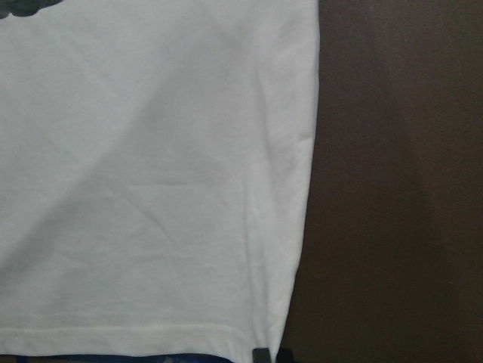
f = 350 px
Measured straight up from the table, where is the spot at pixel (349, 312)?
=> about 0.0 cm
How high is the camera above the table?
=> about 21.9 cm
